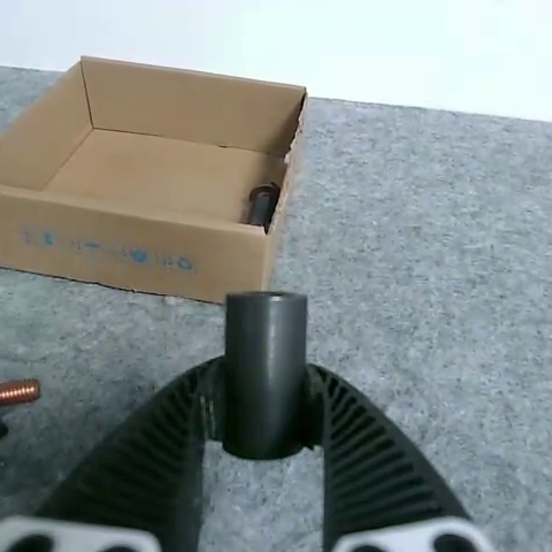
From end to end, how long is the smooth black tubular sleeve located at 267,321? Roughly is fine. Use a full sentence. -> In the real world, the longest dimension of the smooth black tubular sleeve located at 267,321 is about 4 cm.
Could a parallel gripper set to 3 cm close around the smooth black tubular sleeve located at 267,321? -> yep
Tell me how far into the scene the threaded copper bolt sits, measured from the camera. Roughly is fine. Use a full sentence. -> The threaded copper bolt has a depth from the camera of 22 cm.
